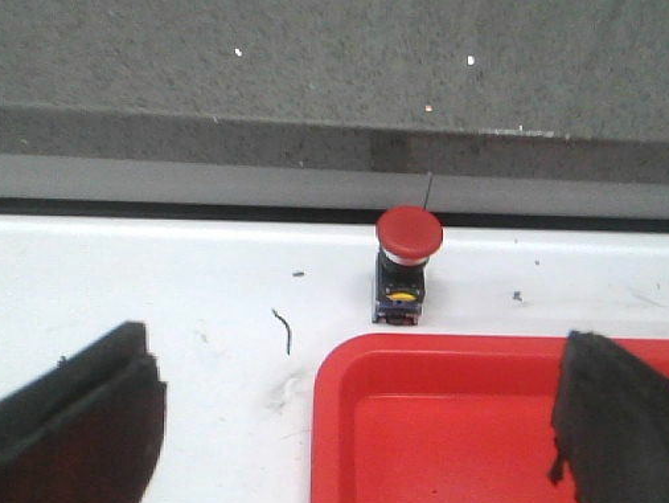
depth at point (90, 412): 8 cm
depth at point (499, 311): 42 cm
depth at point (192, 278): 43 cm
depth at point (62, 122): 40 cm
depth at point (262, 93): 41 cm
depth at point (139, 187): 45 cm
